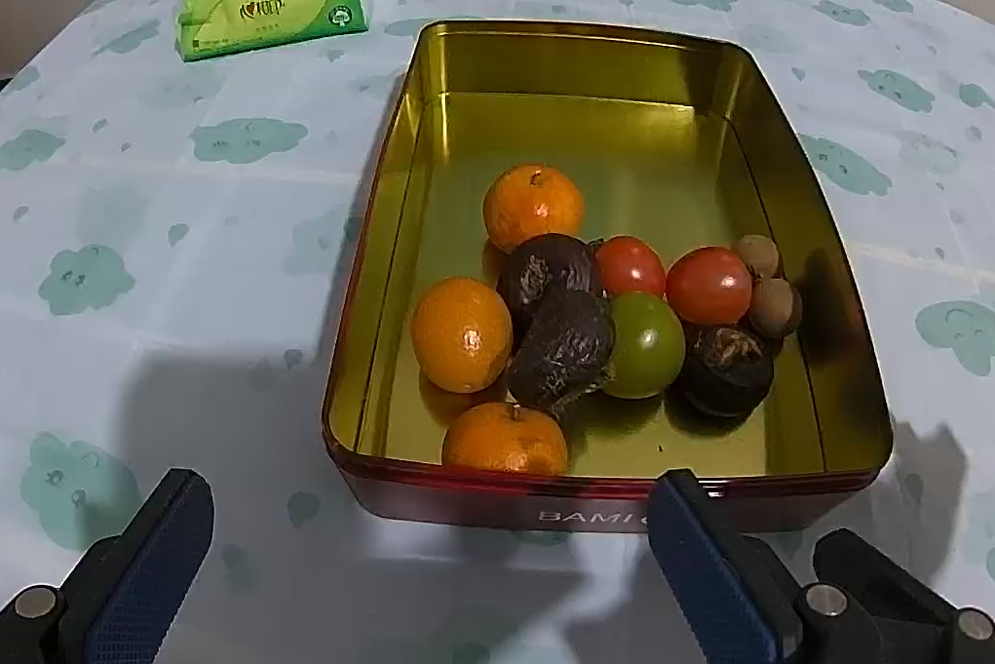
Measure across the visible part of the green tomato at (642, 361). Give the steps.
True size ≈ 3.6 cm
Edges: (638, 399), (651, 294)
Size in pixels = √((651 − 638)² + (399 − 294)²) = 106 px
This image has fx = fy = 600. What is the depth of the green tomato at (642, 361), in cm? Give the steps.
Depth = focal length × true size / size in pixels = 600 × 3.6 / 106 = 20.4 cm
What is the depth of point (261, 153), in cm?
31.2
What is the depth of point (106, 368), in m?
0.237
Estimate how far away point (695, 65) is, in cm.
28.1
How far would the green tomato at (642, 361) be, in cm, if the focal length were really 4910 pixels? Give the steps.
Depth = focal length × true size / size in pixels = 4910 × 3.6 / 106 = 166.8 cm
